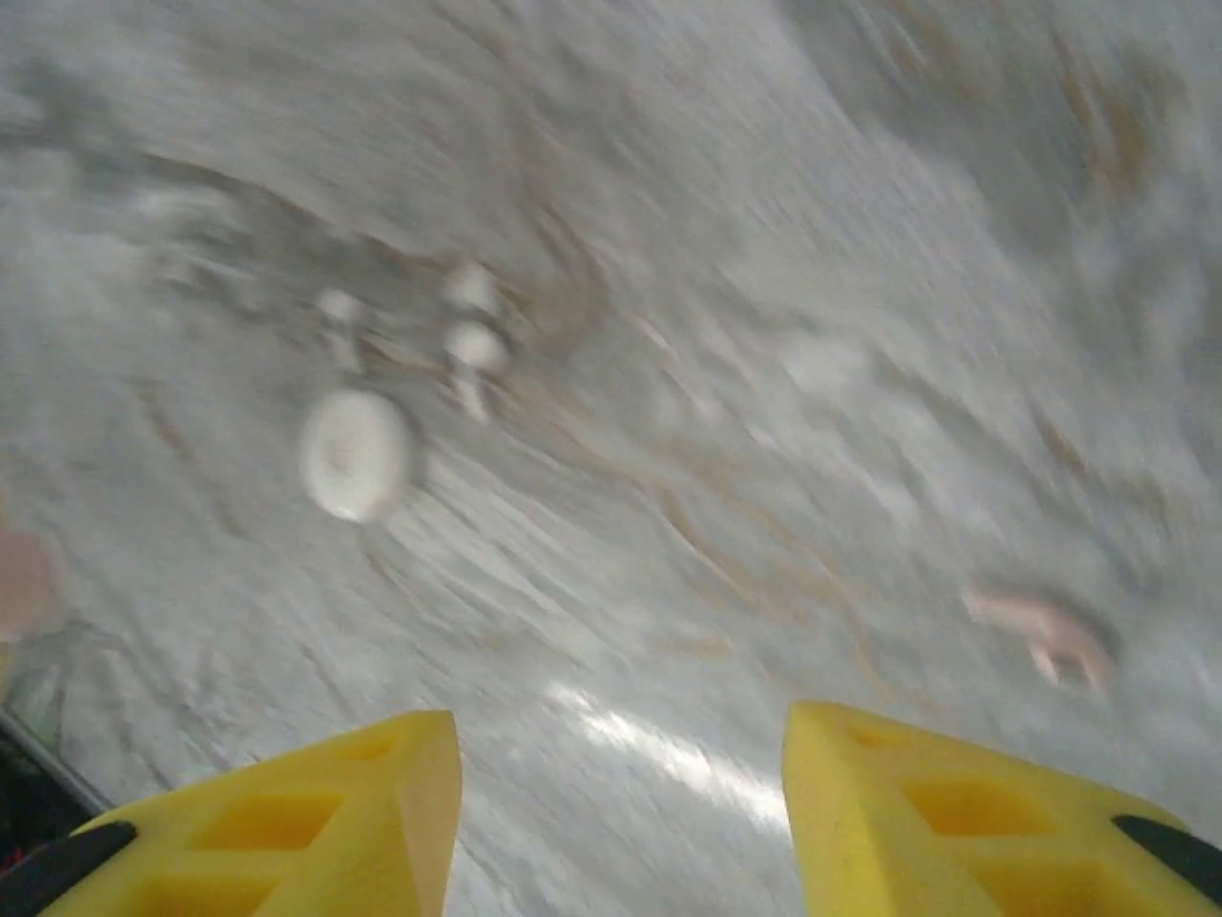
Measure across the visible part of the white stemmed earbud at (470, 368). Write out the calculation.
True size ≈ 3.0 cm
Endpoints: (460, 401), (485, 325)
Size in the image = sqrt((485 - 460)^2 + (401 - 325)^2) = 80 px
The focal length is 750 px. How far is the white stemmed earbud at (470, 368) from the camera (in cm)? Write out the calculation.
Depth = focal length * true size / size in the image = 750 * 3.0 / 80 = 28.1 cm
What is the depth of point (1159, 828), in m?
0.061
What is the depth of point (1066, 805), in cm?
6.4
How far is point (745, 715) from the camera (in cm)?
21.6
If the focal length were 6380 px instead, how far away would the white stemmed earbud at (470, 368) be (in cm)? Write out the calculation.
Depth = focal length * true size / size in the image = 6380 * 3.0 / 80 = 239.2 cm
